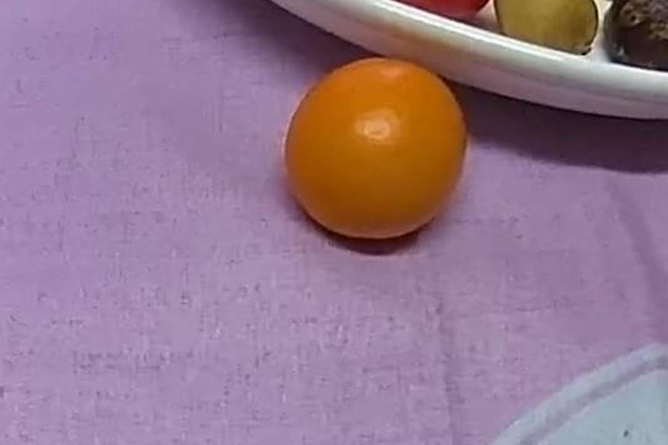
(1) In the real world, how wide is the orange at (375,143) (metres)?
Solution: About 0.036 metres
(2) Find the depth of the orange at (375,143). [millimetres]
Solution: About 147 millimetres
